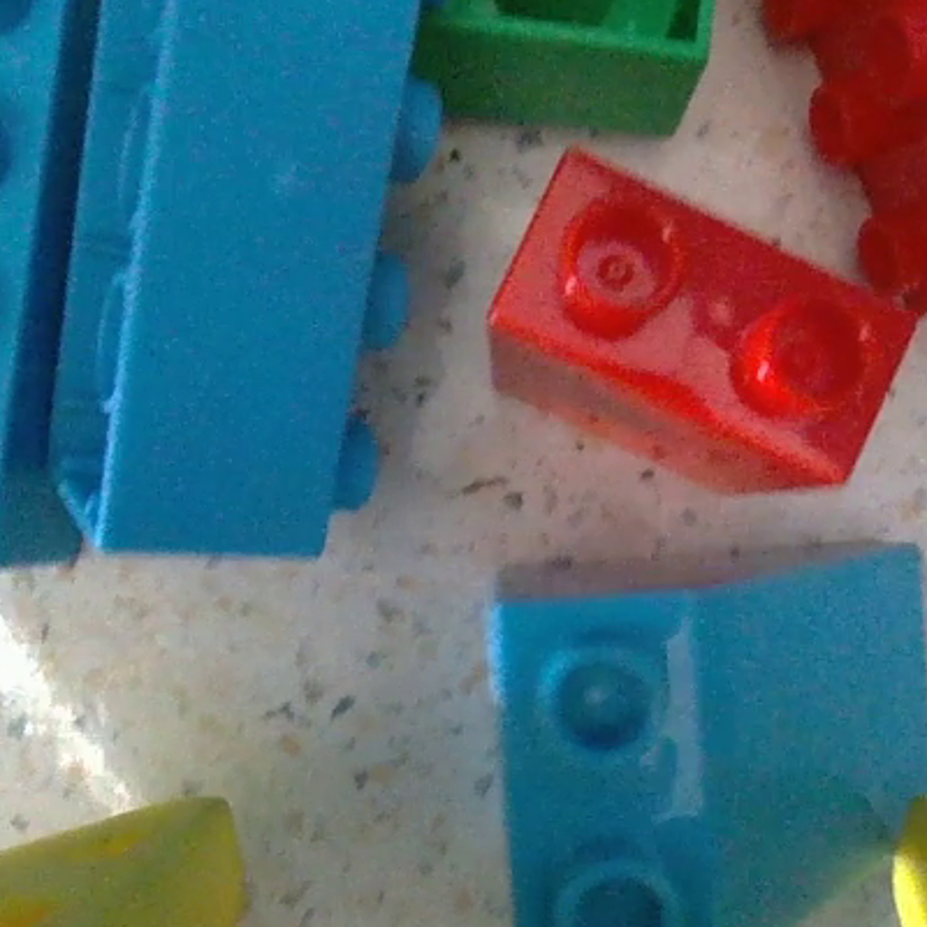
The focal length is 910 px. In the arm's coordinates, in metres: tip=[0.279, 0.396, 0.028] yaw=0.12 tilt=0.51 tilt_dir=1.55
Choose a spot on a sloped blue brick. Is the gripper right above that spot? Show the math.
Sloped blue brick: pixel (703, 752)
Where the gripper would land: (566, 842)
Offset right in the picture ≈ 0.009 m
Offset up in the picture ≈ 0.015 m
Picture right, in the arm's axes = (cos(yaw), sin(yaw)) = (cos(0.12), sin(0.12)) = (0.993, 0.120)
Picture up, in the arm's axes = (-sin(yaw), cos(yaw)) = (-0.120, 0.993)
Move = offset right × picture right + offset up × picture up = 0.009 × (0.993, 0.120) + 0.015 × (-0.120, 0.993) = (0.007, 0.016) m
Goal = tip + move = (0.279, 0.396) + (0.007, 0.016) = (0.286, 0.412) m
Length of the move = √(0.007² + 0.016²) = 0.017 m
Lined up (within 0.02 m)? 0.017 < 0.02, so yes
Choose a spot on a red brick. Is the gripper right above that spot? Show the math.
Red brick: pixel (703, 344)
Where the gripper would land: (566, 842)
Offset right in the picture ≈ 0.009 m
Offset up in the picture ≈ 0.046 m
Picture right, in the arm's axes = (cos(yaw), sin(yaw)) = (cos(0.12), sin(0.12)) = (0.993, 0.120)
Picture up, in the arm's axes = (-sin(yaw), cos(yaw)) = (-0.120, 0.993)
Move = offset right × picture right + offset up × picture up = 0.009 × (0.993, 0.120) + 0.046 × (-0.120, 0.993) = (0.003, 0.047) m
Goal = tip + move = (0.279, 0.396) + (0.003, 0.047) = (0.282, 0.443) m
Length of the move = √(0.003² + 0.047²) = 0.047 m
Lined up (within 0.02 m)? 0.047 ≥ 0.02, so no
